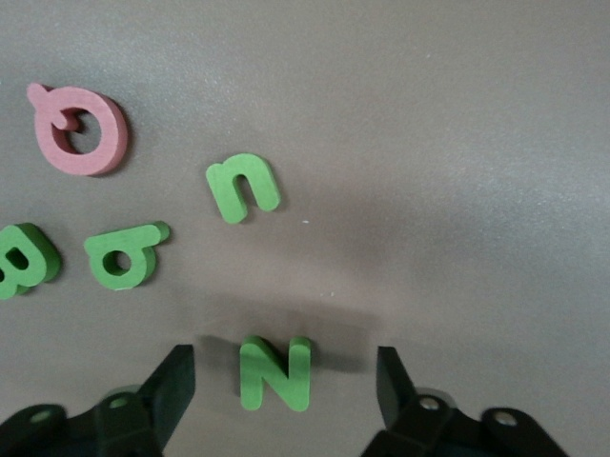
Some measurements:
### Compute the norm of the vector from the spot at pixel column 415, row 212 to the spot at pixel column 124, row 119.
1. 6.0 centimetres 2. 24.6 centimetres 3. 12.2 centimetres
3

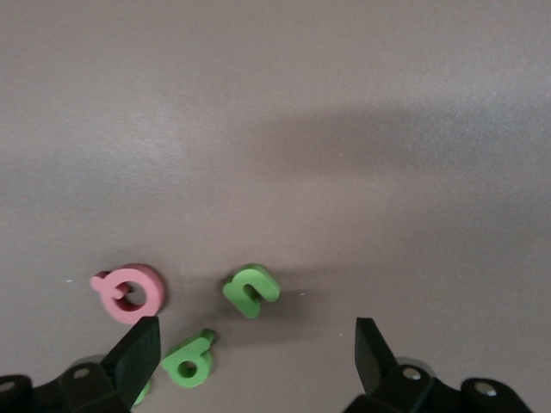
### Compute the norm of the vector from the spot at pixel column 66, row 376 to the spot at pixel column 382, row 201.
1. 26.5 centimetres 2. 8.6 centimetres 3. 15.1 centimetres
3

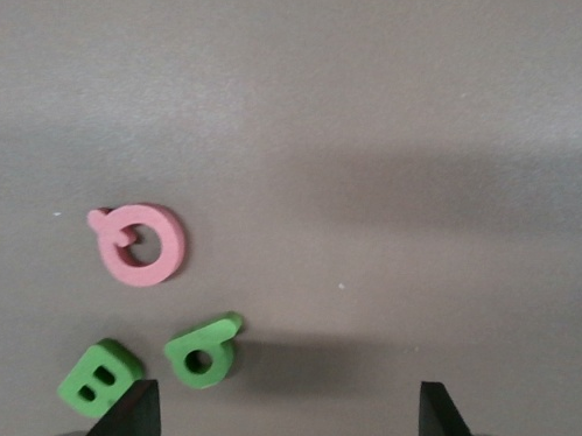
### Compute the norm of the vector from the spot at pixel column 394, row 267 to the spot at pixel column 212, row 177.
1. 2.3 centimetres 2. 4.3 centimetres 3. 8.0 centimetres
3

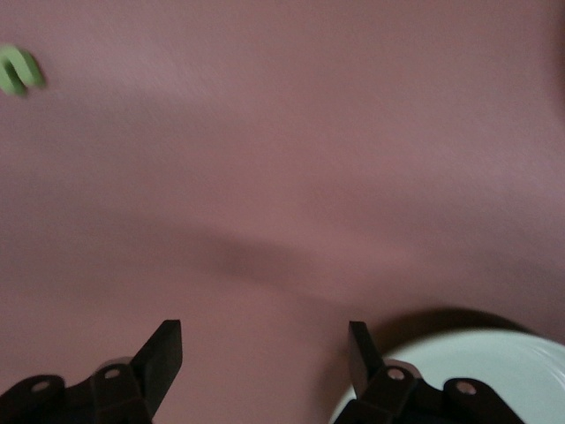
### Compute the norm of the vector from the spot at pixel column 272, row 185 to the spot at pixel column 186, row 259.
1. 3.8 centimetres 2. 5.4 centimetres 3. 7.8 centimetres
3

